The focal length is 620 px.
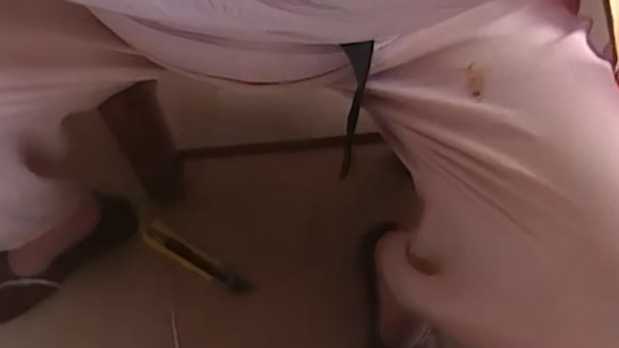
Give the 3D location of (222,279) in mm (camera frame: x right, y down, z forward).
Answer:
(-114, 139, 808)

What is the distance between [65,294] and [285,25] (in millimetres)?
658

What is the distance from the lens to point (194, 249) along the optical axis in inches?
32.19

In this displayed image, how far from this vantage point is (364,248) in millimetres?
771

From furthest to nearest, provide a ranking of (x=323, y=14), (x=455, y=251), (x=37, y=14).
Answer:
(x=455, y=251) → (x=37, y=14) → (x=323, y=14)

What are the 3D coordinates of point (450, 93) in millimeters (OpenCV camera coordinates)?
(94, -53, 407)

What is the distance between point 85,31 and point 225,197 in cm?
44.2

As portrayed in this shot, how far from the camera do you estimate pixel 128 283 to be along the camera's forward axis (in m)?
0.83

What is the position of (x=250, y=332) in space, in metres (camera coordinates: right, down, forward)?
(-0.075, 0.202, 0.784)

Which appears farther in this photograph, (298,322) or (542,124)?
(298,322)

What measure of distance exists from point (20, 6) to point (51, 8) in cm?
1.8

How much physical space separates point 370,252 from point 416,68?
0.38m

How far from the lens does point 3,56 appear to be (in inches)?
15.48

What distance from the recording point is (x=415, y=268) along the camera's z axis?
546 millimetres

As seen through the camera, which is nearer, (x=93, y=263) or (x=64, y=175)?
(x=64, y=175)

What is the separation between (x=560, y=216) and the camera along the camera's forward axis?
0.37m

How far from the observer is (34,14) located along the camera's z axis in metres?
0.38

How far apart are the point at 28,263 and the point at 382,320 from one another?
432 mm

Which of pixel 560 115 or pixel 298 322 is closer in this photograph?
pixel 560 115

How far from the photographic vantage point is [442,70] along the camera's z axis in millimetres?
416

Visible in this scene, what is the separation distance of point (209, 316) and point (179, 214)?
140 millimetres

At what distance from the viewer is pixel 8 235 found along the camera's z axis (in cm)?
61.8

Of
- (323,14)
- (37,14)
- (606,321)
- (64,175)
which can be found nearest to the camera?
(323,14)
